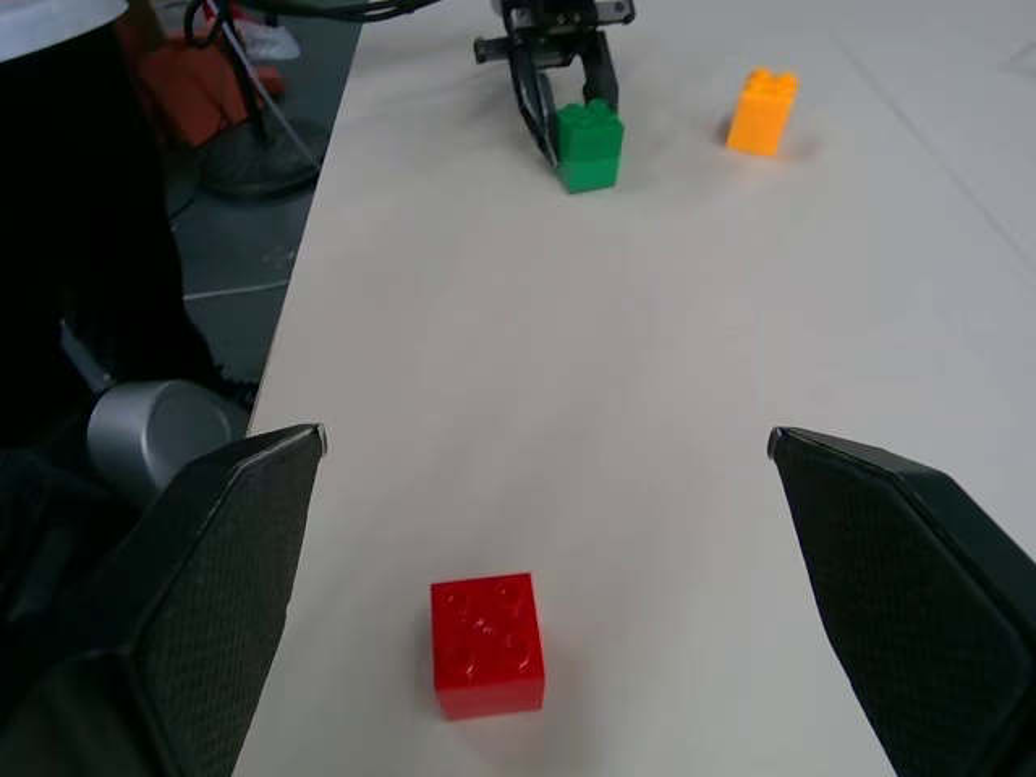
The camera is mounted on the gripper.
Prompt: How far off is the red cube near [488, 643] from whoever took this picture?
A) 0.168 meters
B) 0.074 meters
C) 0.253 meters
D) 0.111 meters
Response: A

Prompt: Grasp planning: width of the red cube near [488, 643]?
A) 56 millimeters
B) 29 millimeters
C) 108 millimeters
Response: B

